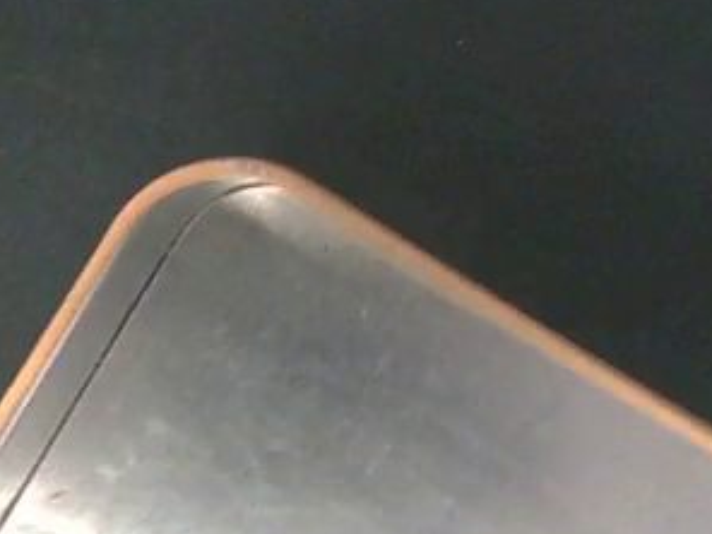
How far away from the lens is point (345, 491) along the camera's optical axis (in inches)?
7.53

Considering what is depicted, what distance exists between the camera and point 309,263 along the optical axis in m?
0.189

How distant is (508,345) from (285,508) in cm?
5.6

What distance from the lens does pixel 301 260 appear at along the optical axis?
189 mm

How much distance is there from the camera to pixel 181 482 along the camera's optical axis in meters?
0.192

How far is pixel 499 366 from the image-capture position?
190mm

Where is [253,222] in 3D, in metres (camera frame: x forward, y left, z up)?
(0.188, 0.020, 0.009)

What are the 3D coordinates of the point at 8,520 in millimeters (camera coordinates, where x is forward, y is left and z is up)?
(192, 71, -52)

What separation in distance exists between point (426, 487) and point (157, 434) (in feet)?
0.183

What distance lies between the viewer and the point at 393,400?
0.625 ft

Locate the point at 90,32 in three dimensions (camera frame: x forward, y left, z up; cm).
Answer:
(19.2, 5.5, 4.8)

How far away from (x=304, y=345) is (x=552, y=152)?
0.063 meters

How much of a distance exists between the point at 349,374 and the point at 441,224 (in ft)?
0.116

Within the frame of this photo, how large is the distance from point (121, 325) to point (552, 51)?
0.103 meters

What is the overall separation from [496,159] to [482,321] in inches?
1.29

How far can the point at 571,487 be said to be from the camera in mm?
190

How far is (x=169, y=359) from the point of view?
0.626ft

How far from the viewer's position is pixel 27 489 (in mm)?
192
